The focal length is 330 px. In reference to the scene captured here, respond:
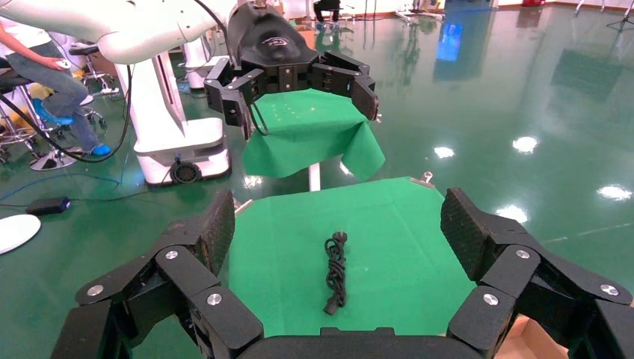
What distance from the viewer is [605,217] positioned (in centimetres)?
155.7

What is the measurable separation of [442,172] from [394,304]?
4.686ft

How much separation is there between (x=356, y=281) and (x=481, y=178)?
4.795ft

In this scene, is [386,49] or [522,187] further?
[386,49]

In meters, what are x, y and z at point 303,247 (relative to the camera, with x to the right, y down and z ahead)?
(-0.037, 0.151, 0.760)

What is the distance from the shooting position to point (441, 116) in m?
2.507

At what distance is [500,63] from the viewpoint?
353.5cm

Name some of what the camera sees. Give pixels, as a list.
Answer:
- bundled power cord (335, 273)

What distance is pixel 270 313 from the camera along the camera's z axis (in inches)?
24.41

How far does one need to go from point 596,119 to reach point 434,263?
2.587 metres

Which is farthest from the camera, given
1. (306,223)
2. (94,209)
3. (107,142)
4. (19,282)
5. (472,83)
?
(472,83)

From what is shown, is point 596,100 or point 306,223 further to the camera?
point 596,100

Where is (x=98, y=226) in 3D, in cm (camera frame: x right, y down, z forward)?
(-123.3, 24.1, 180.5)

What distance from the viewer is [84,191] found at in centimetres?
207.9

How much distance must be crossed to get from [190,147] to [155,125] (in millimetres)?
243

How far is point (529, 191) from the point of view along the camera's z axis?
173.5 centimetres

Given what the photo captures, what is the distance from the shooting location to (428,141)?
2200 millimetres

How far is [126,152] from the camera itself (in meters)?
2.502
